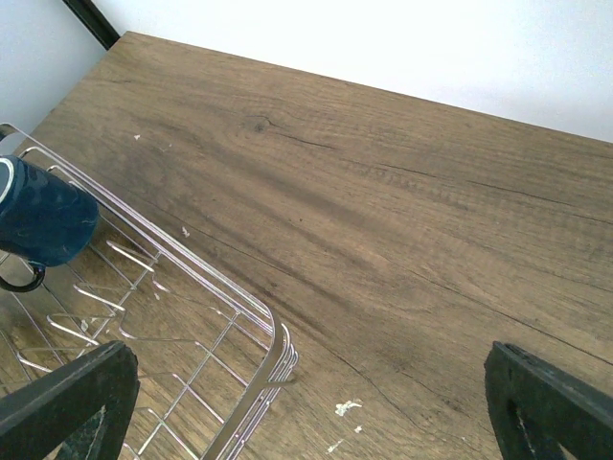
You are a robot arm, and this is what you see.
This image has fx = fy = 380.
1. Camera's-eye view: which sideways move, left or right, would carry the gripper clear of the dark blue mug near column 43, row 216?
Right.
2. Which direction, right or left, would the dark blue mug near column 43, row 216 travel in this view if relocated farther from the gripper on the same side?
Left.
